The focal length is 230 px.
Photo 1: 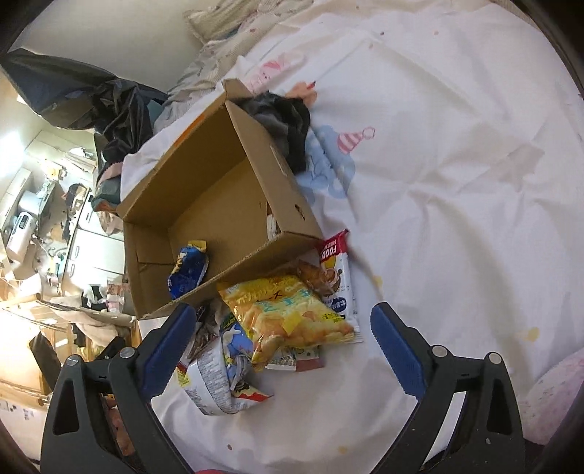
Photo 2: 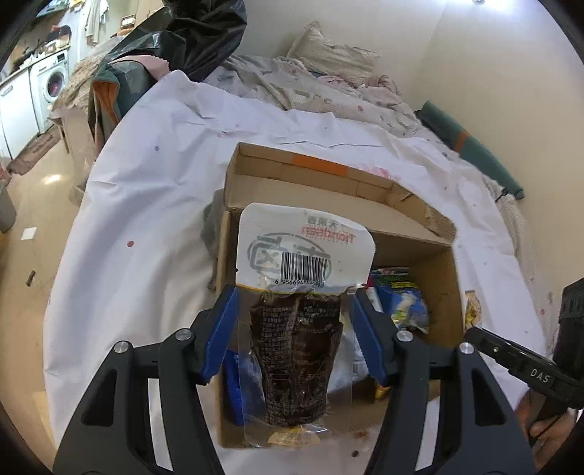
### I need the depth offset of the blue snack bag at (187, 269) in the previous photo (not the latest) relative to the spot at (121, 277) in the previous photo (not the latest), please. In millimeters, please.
About -1800 millimeters.

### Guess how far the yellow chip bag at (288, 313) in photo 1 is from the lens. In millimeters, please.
About 163 millimeters.

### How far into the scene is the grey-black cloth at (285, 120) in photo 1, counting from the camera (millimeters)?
Roughly 299 millimeters from the viewpoint.

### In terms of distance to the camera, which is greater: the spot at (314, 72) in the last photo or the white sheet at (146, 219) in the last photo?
The spot at (314, 72) in the last photo is farther.

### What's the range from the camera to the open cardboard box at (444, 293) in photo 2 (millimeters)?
Roughly 241 millimeters from the viewpoint.

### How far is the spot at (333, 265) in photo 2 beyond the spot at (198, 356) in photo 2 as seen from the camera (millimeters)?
It's 44 millimeters deeper.

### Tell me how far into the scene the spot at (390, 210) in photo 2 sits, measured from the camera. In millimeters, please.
332 millimeters from the camera.

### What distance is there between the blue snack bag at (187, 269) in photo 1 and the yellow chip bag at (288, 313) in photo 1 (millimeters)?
My estimate is 204 millimeters.

